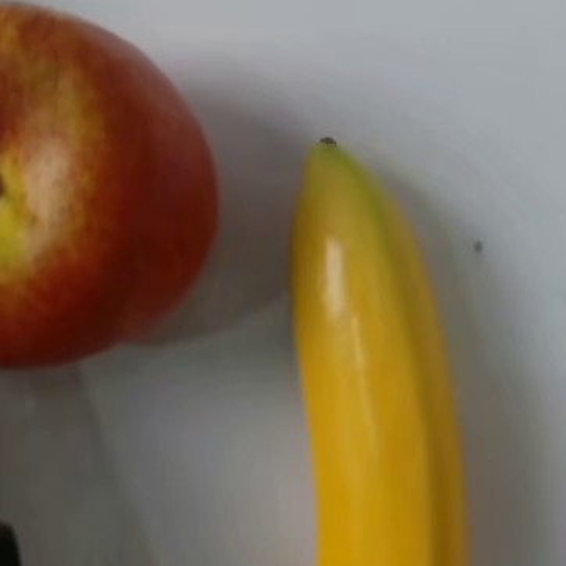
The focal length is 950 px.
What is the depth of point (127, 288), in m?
0.194
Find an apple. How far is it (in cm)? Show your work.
Position in the image: (21, 183)
Opposite edges: (39, 8), (39, 365)
Apparent size = 365 - 8 = 357 px
Physical size ≈ 7.2 cm
Depth = focal length × physical size / apparent size = 950 × 7.2 / 357 = 19.2 cm
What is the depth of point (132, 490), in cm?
27.6
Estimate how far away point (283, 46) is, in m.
0.259
